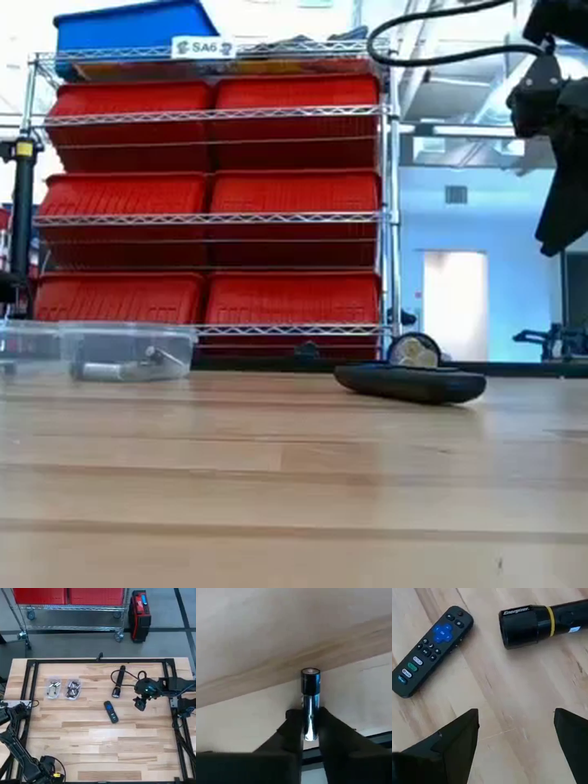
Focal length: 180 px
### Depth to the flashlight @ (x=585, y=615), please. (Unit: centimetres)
Around 20.4 cm

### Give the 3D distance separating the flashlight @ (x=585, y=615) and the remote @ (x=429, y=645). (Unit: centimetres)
Around 19.6 cm

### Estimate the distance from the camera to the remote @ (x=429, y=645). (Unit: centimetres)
Around 23.2 cm

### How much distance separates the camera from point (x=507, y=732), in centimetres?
Around 22.2 cm

